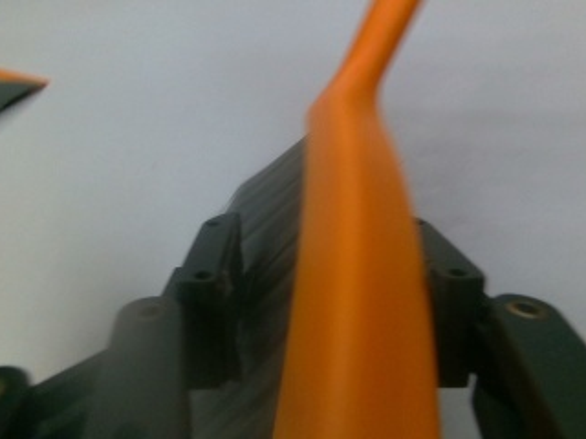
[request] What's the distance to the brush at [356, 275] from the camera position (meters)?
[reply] Maybe 0.077 meters.
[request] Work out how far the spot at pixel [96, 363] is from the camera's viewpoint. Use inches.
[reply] I'd estimate 2.4 inches.
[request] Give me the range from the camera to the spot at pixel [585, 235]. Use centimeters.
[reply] It's about 13.8 centimeters away.
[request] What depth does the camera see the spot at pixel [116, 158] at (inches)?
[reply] Close to 7.9 inches.
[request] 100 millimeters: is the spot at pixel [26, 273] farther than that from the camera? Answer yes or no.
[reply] Yes
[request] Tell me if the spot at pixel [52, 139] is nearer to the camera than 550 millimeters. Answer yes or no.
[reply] Yes
